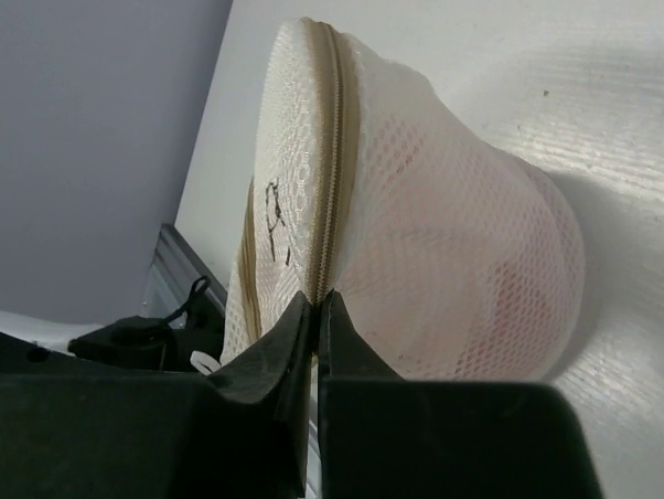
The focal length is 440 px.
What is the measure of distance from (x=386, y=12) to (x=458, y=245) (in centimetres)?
27.0

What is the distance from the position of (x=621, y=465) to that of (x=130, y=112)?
26.07 inches

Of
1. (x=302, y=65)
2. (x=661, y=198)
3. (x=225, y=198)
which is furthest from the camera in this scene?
(x=225, y=198)

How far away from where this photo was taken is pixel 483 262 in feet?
0.56

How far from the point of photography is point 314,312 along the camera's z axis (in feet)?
0.40

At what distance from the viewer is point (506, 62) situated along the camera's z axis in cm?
26.4

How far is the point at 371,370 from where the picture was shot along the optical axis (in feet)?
0.27

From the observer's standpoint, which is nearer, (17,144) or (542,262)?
(542,262)

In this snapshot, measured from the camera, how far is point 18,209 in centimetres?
58.8

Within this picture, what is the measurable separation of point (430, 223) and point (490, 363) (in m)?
0.08

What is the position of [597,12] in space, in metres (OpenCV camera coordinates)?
(0.141, -0.126, 0.227)

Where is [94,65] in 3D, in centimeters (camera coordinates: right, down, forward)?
(-31.5, -24.3, 56.9)

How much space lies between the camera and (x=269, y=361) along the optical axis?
0.09 meters

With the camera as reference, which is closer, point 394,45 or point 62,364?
point 62,364

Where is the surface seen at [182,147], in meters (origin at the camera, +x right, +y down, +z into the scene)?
(-0.233, -0.159, 0.674)

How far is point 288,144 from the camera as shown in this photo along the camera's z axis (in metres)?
0.15

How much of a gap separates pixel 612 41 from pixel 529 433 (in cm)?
25.9

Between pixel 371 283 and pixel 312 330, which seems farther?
pixel 371 283

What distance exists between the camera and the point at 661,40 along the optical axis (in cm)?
20.4

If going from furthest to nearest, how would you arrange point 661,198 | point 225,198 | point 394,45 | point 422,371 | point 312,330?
point 225,198
point 394,45
point 661,198
point 422,371
point 312,330

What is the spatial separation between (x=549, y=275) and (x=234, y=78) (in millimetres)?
491

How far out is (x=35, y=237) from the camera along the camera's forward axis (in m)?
0.61
